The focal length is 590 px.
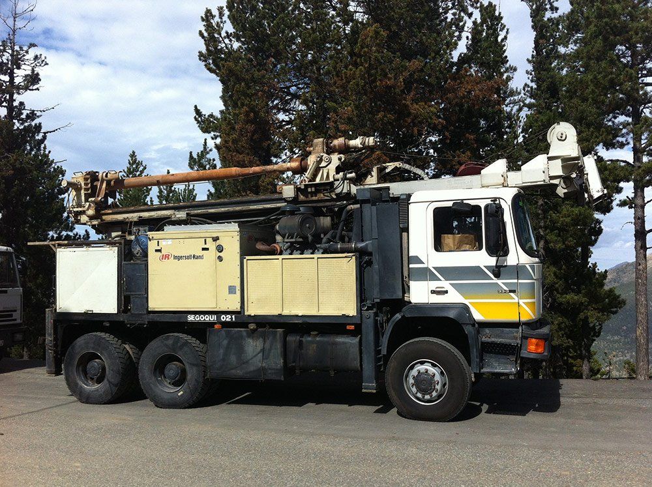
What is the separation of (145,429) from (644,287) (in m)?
16.4

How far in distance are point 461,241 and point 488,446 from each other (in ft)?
8.79

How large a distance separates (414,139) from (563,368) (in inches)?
449

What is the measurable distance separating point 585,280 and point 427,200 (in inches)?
573

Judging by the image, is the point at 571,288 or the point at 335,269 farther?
the point at 571,288

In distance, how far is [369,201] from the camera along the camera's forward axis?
8422mm

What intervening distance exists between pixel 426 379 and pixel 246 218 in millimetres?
3870

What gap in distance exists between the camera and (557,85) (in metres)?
20.7

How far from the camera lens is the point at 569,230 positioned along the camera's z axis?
19.2 meters

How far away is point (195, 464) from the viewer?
6.16 meters

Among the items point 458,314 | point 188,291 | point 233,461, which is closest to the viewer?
point 233,461

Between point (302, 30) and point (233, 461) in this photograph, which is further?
point (302, 30)

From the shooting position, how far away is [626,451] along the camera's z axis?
20.8 ft

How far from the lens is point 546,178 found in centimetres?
818

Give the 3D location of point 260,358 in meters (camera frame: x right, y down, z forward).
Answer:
(-0.97, 1.69, 8.75)

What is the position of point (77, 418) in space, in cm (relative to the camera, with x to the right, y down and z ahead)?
(-358, 253, 857)

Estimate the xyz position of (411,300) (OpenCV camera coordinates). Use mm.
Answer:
(1168, 779, 8148)

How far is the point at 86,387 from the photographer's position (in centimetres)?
975

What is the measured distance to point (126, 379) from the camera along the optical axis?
9.62m

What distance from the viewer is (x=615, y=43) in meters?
18.6

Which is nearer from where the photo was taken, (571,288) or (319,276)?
(319,276)

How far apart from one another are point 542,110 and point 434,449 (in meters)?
18.8

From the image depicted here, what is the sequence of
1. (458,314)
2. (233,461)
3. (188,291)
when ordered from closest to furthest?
1. (233,461)
2. (458,314)
3. (188,291)
